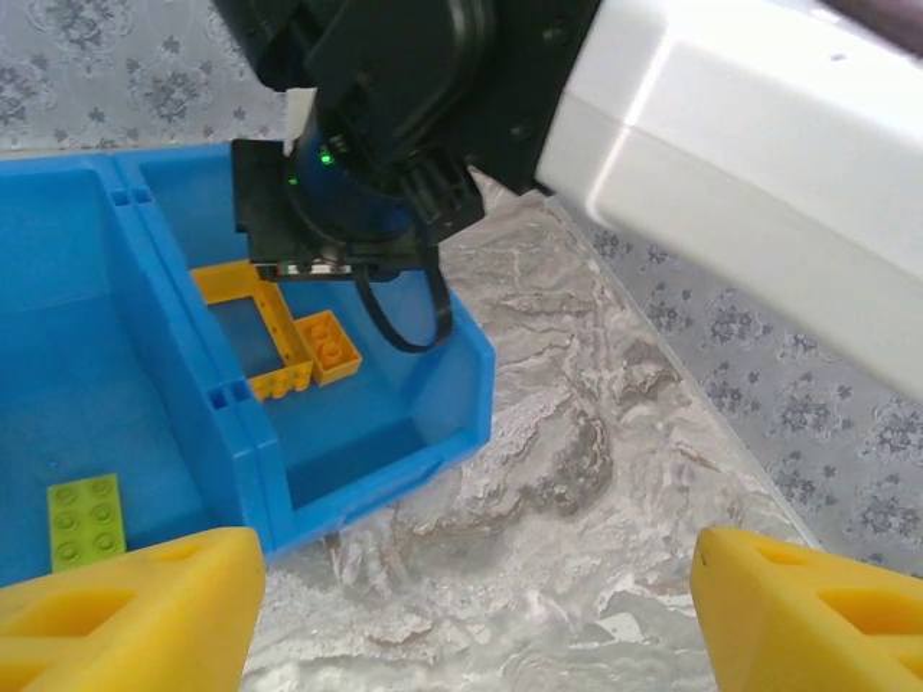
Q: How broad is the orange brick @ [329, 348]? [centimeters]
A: I'd say 3.0 cm.
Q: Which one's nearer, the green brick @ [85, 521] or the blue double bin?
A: The green brick is in front.
